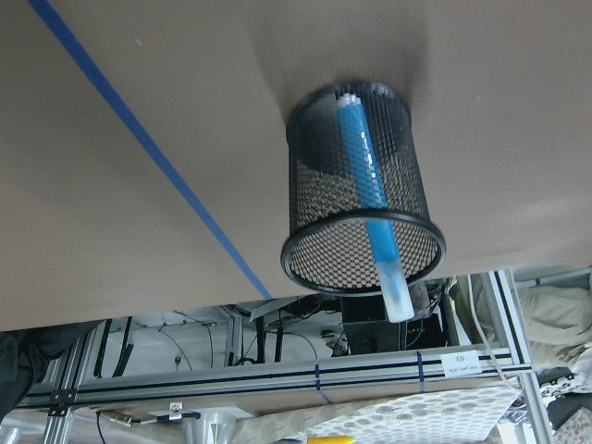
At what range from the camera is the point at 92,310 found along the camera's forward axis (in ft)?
1.747

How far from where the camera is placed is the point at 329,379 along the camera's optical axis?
40.96 inches

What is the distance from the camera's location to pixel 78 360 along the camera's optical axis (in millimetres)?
1243

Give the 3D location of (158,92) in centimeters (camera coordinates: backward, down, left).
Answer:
(-25.7, -7.7, 8.3)

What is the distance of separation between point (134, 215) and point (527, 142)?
31.0cm

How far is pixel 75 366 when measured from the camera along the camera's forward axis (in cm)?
123.3

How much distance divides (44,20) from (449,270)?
408mm

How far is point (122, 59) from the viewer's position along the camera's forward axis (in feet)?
0.781

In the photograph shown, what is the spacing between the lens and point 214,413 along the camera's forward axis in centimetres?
116.2

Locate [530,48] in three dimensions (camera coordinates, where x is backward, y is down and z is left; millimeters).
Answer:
(-235, -95, -130)

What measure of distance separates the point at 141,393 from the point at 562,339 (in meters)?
1.449

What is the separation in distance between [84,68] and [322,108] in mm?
138

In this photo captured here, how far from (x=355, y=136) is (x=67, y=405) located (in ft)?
4.178

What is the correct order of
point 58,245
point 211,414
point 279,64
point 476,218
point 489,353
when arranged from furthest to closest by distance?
1. point 211,414
2. point 489,353
3. point 58,245
4. point 476,218
5. point 279,64

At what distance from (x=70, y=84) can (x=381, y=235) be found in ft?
0.657

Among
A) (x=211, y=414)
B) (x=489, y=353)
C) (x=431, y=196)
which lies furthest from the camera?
(x=211, y=414)

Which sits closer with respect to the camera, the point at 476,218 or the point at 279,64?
the point at 279,64

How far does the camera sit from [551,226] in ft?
1.267

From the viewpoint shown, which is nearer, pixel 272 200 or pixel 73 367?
pixel 272 200

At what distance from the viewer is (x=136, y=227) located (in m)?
0.380

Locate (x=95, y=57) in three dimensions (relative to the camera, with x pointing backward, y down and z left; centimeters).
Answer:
(-23.7, -9.0, 11.1)

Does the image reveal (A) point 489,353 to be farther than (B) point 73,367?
No

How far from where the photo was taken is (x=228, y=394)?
107.5 cm
